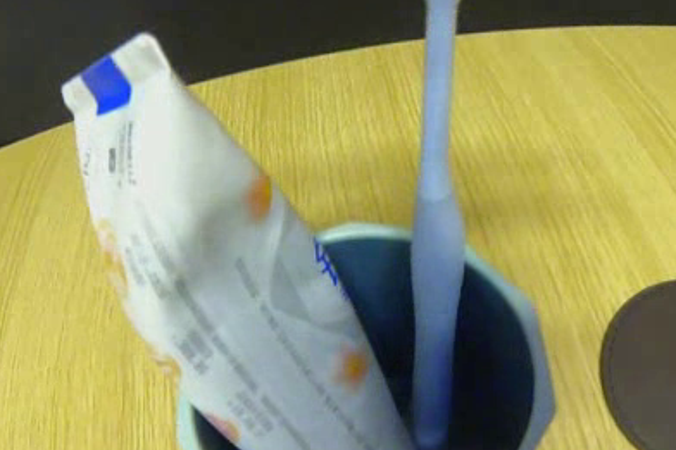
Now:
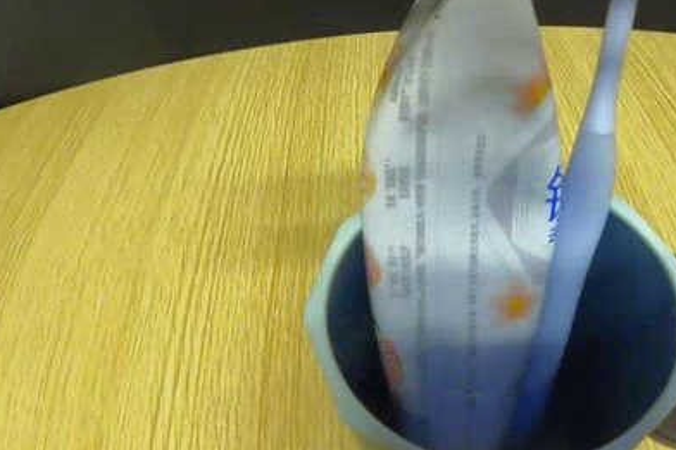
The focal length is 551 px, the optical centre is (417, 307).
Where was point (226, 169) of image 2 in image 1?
hidden
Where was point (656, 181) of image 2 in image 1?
[647, 198]
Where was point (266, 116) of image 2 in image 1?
hidden
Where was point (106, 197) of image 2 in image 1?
[67, 257]
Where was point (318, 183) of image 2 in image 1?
hidden
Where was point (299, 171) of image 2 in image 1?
hidden
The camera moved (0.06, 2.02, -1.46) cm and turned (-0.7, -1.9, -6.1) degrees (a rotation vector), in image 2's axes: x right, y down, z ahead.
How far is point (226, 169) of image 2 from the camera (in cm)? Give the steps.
In image 1: hidden, so can't triangulate
Estimated depth: about 31.4 cm
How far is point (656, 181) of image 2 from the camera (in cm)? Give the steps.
In image 1: (647, 198)
Lens distortion: too large to triangulate
Estimated depth: about 28.7 cm
